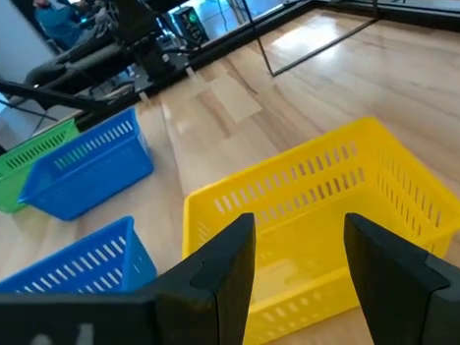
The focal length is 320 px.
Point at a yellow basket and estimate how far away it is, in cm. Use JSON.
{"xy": [351, 172], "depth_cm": 25.2}
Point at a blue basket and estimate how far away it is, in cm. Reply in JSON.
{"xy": [102, 161], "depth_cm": 37.2}
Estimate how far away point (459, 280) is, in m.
0.063
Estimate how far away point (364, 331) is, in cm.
18.1
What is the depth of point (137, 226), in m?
0.336
